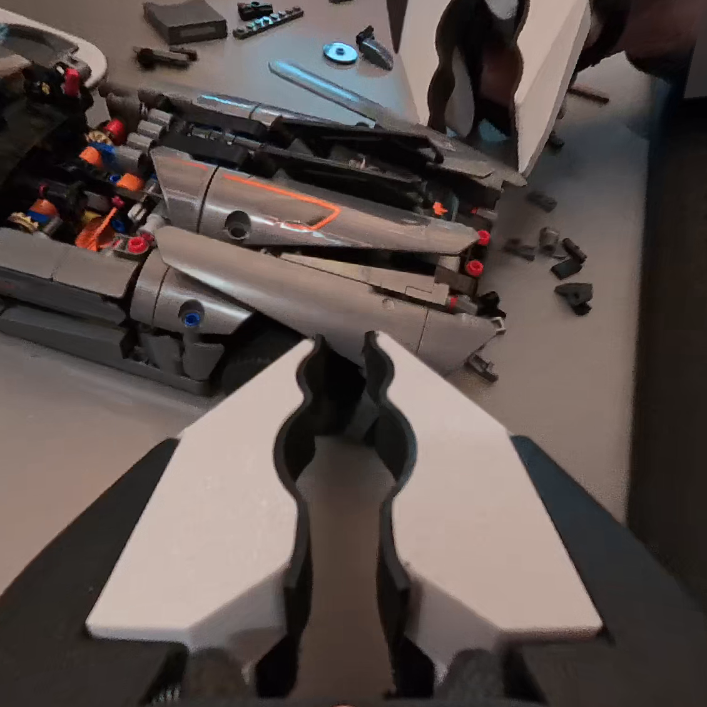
**Question:** What distance separates the spot at x=515, y=558 from the camera in cm?
**Answer:** Around 7.0cm

**Question:** Determine whether the spot at x=102, y=569 is positioned at a distance of less than 20cm from the camera. True or false?
**Answer:** True

**Question:** Which of these two is further from the camera: the spot at x=75, y=539, the spot at x=363, y=256?
**Answer:** The spot at x=363, y=256

**Question:** Is the spot at x=645, y=331 nearer to the point the photo was taken from than the spot at x=239, y=171? True or false?
**Answer:** False

**Question:** Where along the depth axis is the spot at x=307, y=150, counting from the camera in cm?
**Answer:** Around 18.1cm

**Question:** How much distance lies between the spot at x=363, y=256 and the spot at x=75, y=539, point to point in cm?
**Answer:** Around 12.0cm

